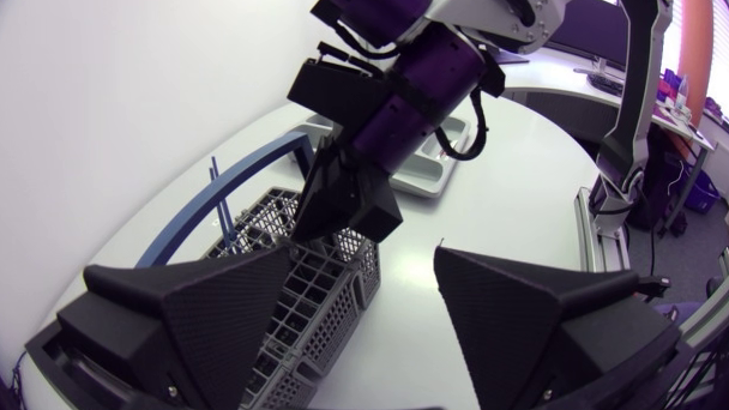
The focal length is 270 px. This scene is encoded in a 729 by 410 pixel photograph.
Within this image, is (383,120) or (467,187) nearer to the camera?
(383,120)

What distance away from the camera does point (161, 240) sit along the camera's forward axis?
13.4 cm

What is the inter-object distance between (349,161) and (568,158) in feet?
1.96

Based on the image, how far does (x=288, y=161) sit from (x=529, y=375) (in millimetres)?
594

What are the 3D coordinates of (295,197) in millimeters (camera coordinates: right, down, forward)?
(-78, -8, 302)

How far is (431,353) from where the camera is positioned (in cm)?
27.1

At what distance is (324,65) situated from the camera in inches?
5.93

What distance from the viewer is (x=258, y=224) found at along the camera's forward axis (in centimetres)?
28.4

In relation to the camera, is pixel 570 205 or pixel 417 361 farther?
pixel 570 205

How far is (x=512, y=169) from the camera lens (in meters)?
0.49

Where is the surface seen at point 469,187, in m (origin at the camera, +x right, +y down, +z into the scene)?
(0.191, -0.029, 0.469)

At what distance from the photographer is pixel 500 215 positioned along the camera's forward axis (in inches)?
16.19

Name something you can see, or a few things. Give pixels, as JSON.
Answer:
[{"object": "basket", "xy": [289, 279]}]

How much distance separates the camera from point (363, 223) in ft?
0.45

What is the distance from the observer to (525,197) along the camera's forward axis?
434mm

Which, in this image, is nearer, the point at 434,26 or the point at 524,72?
the point at 434,26

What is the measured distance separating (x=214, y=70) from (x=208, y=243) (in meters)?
0.50

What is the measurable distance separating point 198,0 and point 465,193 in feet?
2.60
